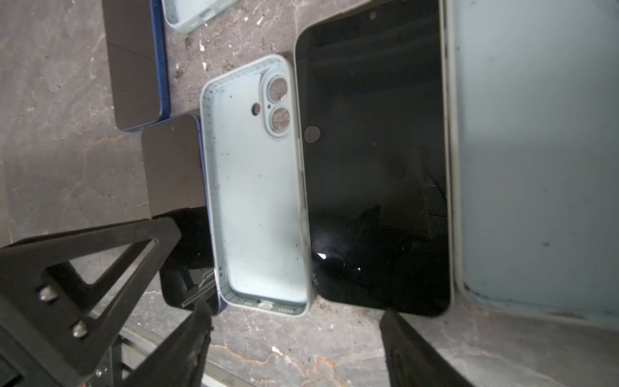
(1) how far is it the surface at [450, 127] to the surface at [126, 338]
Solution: 34.3 cm
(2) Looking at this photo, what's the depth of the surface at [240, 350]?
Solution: 16.8 cm
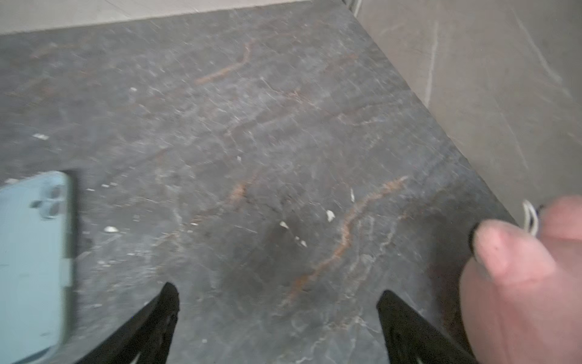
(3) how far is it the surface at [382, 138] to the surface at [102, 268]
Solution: 31.1 cm
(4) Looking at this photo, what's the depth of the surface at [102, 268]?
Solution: 17.4 cm
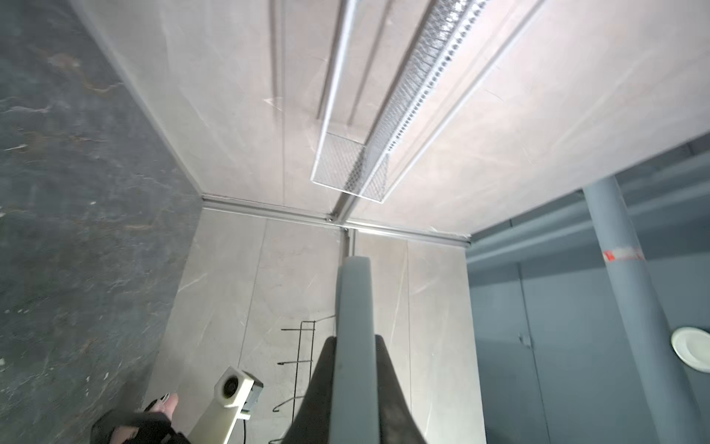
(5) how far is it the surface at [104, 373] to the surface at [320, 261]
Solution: 51.9 cm
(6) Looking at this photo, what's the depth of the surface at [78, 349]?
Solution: 35.5 cm
